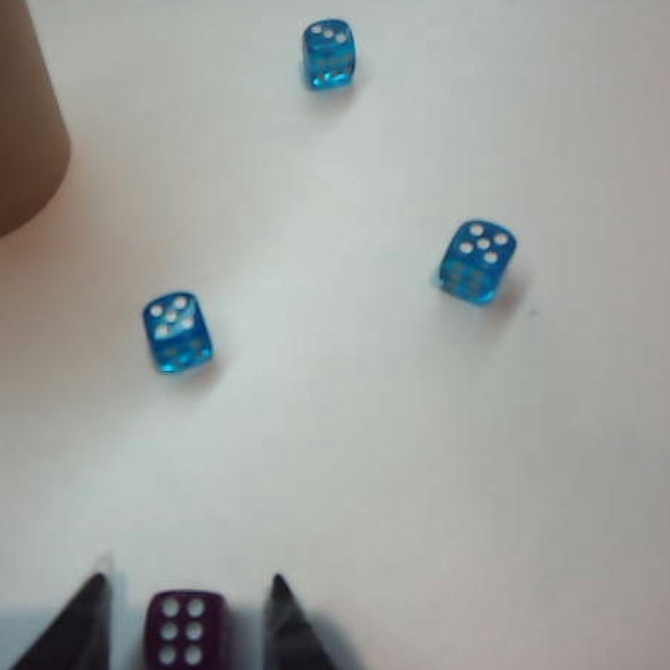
Ignore everything else; how wide is the blue dice at (481, 248)?
Answer: 1.1 cm.
How far away from the viewer does the tiny purple die sit?
Answer: 10.6 cm.
